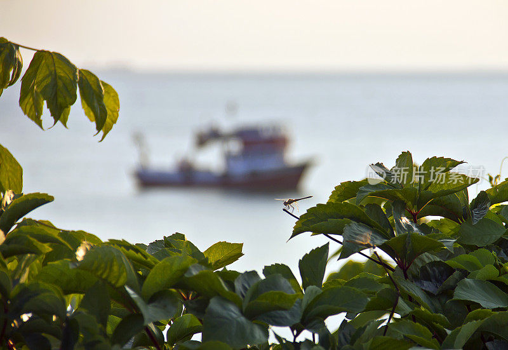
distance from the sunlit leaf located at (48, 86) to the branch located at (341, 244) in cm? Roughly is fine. 40 centimeters
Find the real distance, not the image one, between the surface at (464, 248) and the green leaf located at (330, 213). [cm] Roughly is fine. 17 centimeters
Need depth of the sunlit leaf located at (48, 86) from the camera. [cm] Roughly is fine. 87 centimeters
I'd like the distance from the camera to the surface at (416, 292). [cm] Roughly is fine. 86 centimeters
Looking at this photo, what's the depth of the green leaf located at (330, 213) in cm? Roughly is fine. 86 centimeters
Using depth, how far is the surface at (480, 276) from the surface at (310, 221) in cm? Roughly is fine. 21 centimeters
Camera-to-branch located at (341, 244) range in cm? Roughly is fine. 86 centimeters
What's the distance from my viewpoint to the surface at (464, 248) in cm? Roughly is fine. 87 centimeters
